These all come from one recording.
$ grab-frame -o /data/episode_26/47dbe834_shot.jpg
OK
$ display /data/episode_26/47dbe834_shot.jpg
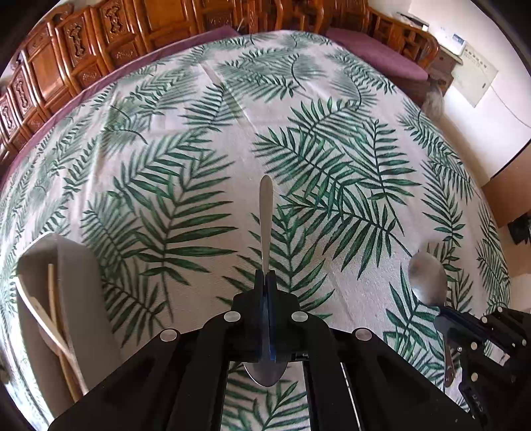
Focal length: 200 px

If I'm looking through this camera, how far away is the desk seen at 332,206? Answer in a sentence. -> In camera coordinates, the desk seen at 332,206 has a depth of 16.3 centimeters.
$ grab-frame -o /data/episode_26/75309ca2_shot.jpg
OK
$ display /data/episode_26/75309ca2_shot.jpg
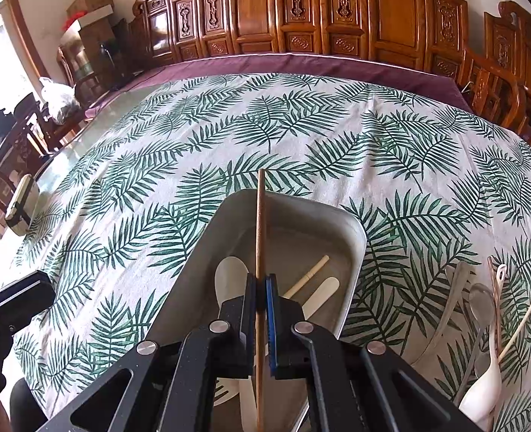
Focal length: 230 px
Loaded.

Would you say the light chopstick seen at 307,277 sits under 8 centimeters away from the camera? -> No.
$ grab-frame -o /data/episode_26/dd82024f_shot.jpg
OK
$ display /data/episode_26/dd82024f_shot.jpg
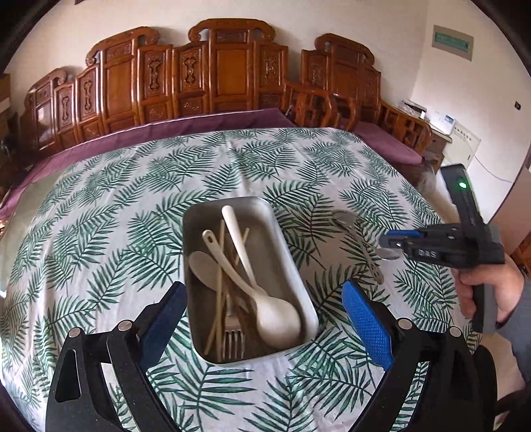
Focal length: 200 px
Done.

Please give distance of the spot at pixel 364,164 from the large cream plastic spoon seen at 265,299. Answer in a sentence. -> The direct distance between the spot at pixel 364,164 and the large cream plastic spoon seen at 265,299 works out to 49.7 centimeters.
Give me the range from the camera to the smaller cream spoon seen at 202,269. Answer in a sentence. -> From the viewpoint of this photo, the smaller cream spoon seen at 202,269 is 24.3 centimeters away.
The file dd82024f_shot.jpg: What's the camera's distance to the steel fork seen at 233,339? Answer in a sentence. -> From where the picture was taken, the steel fork seen at 233,339 is about 20.0 centimeters away.
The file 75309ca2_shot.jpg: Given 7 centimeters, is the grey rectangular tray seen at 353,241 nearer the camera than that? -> No.
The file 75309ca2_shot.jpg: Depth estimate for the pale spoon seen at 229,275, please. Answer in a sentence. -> The pale spoon seen at 229,275 lies at roughly 19.0 centimeters from the camera.
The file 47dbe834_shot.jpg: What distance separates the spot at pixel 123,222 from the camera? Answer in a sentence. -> Measured from the camera, the spot at pixel 123,222 is 15.8 centimeters away.
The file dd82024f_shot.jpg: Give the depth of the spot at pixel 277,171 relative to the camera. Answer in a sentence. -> The distance between the lens and the spot at pixel 277,171 is 44.4 centimeters.
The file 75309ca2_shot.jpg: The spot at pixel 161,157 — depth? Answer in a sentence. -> The depth of the spot at pixel 161,157 is 35.0 centimeters.
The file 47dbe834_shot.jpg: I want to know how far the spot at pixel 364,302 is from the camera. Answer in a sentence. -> The distance between the lens and the spot at pixel 364,302 is 13.5 centimeters.
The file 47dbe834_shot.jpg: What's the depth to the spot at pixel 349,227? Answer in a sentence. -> The distance from the camera to the spot at pixel 349,227 is 15.6 centimeters.
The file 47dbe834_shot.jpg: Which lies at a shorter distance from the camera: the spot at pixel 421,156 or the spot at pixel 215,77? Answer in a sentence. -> When the spot at pixel 421,156 and the spot at pixel 215,77 are compared by distance to the camera, the closer is the spot at pixel 421,156.
